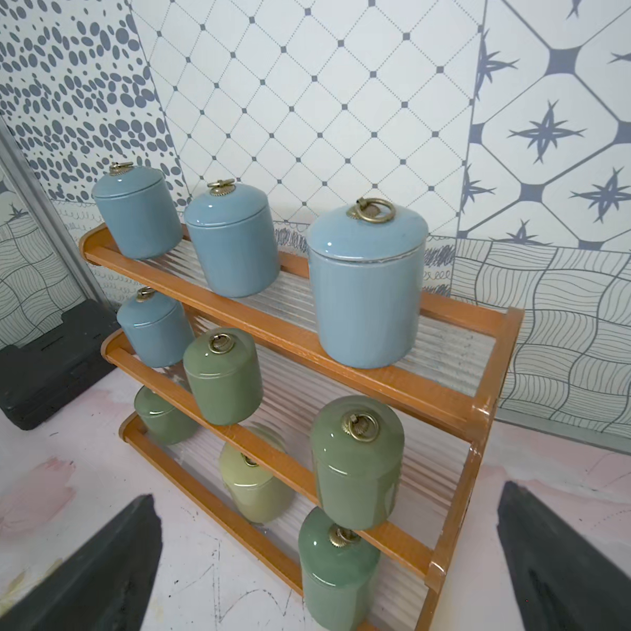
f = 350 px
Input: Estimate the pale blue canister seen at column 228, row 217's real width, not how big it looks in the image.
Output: I'd estimate 7.0 centimeters.
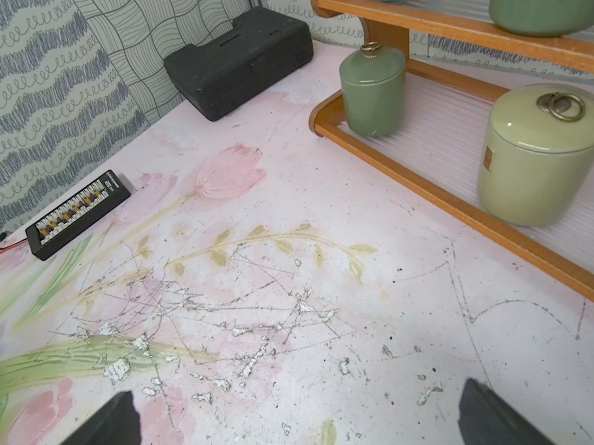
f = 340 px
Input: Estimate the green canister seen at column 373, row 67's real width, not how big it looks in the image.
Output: I'd estimate 7.2 centimeters.
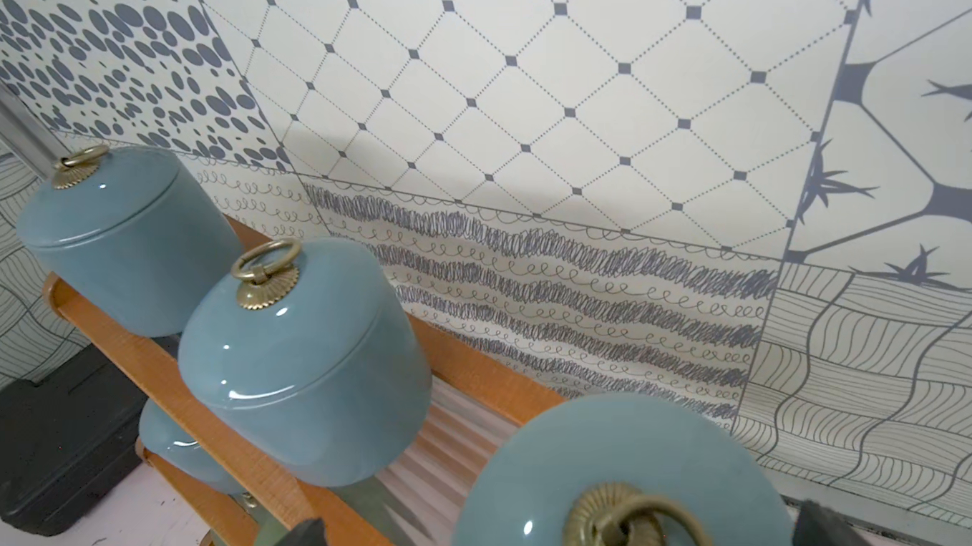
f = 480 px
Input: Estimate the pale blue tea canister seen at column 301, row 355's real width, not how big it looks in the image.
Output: I'd estimate 9.6 centimeters.
